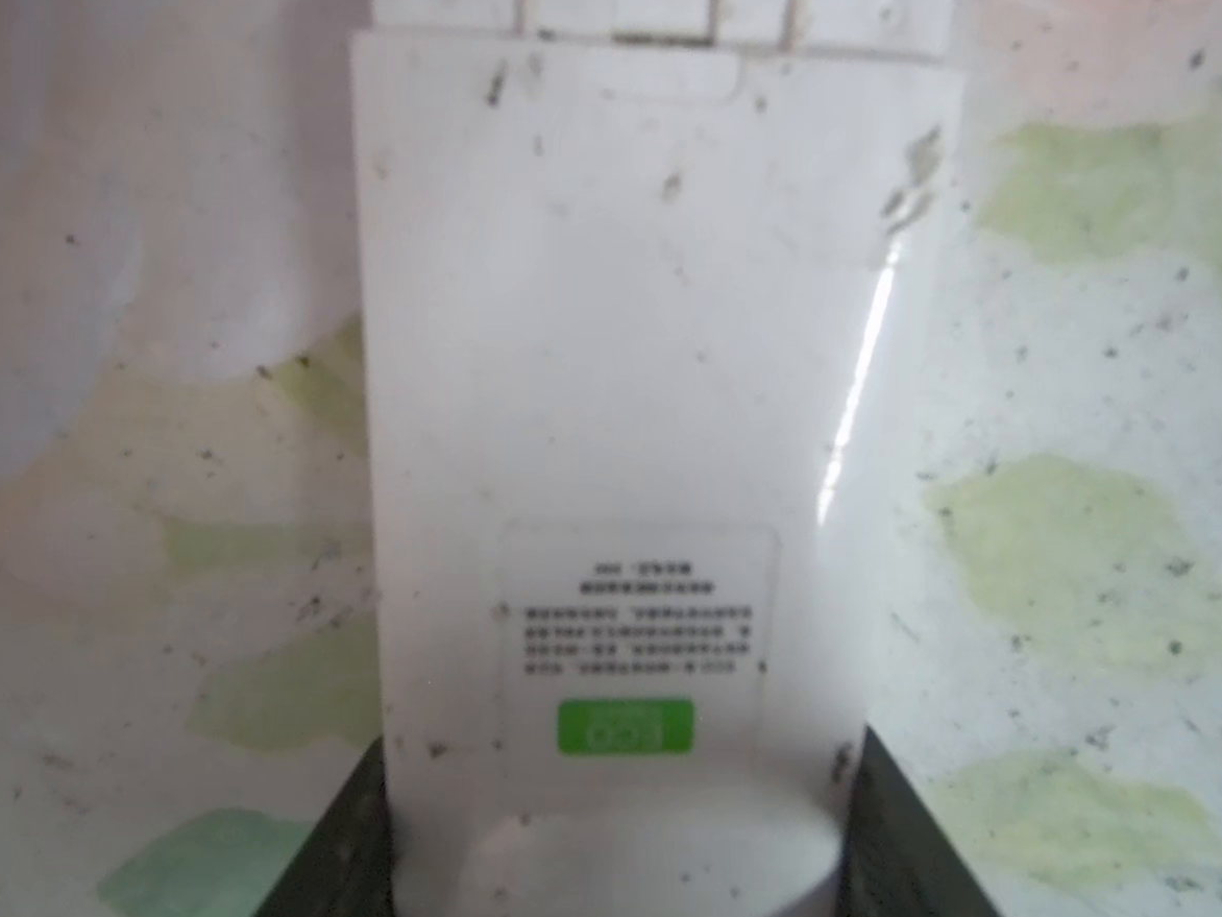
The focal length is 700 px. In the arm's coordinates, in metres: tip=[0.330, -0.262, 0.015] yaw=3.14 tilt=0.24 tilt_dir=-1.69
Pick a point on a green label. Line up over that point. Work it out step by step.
Green label: pixel (600, 726)
Spot straight below the gripper: (615, 781)
Gap right in the picture ~ -0.002 m
Gap up in the picture ~ 0.020 m
Picture right, in the arm's axes = (cos(yaw), sin(yaw)) = (cos(3.14), sin(3.14)) = (-1.000, 0.002)
Picture up, in the arm's axes = (-sin(yaw), cos(yaw)) = (-0.002, -1.000)
Move = gap right * picture right + gap up * picture up = -0.002 * (-1.000, 0.002) + 0.020 * (-0.002, -1.000) = (0.002, -0.020) m
Goal = tip + move = (0.330, -0.262) + (0.002, -0.020) = (0.332, -0.282) m
Length of the move = sqrt(0.002**2 + (-0.020)**2) = 0.02010 m
Lined up already (within 0.02 m)? 0.02010 >= 0.02, so no
